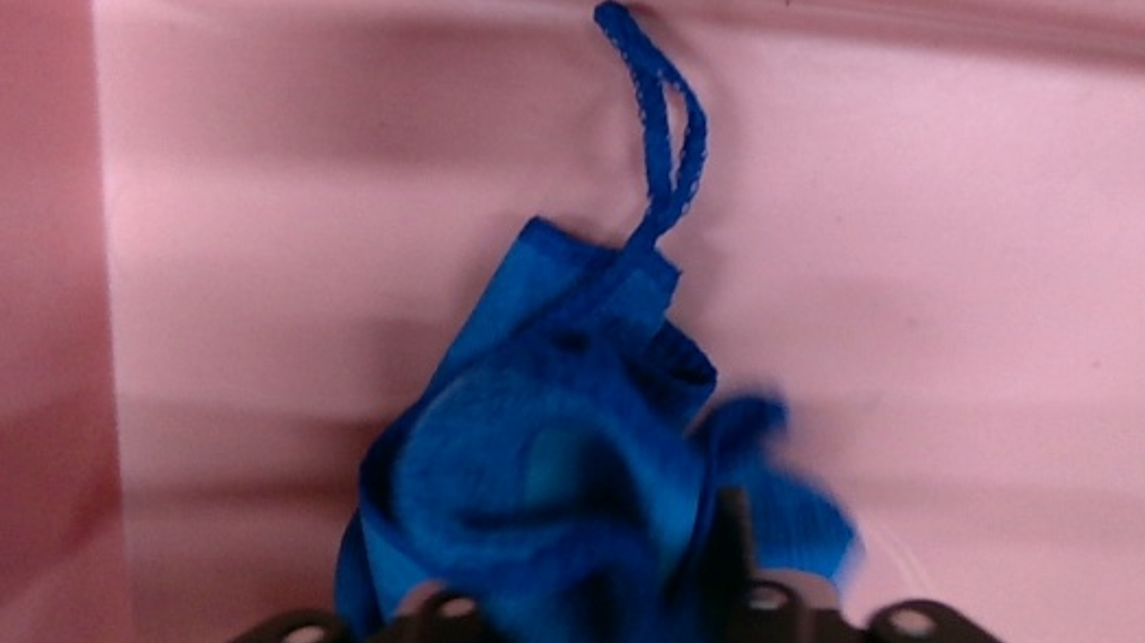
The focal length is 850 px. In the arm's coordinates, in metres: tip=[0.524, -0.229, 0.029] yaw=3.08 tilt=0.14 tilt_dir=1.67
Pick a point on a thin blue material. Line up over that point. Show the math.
Thin blue material: pixel (562, 508)
Where the gripper would land: (631, 534)
Gap right in the image ~ -0.012 m
Gap up in the image ~ 0.010 m
Image right, in the arm's axes = (cos(yaw), sin(yaw)) = (cos(3.08), sin(3.08)) = (-0.998, 0.062)
Image up, in the arm's axes = (-sin(yaw), cos(yaw)) = (-0.062, -0.998)
Move = gap right * image right + gap up * image up = -0.012 * (-0.998, 0.062) + 0.010 * (-0.062, -0.998) = (0.011, -0.011) m
Goal = tip + move = (0.524, -0.229) + (0.011, -0.011) = (0.535, -0.240) m
Distance to move = sqrt(0.011**2 + (-0.011)**2) = 0.016 m
Lined up already (within 0.02 m)? 0.016 < 0.02, so yes
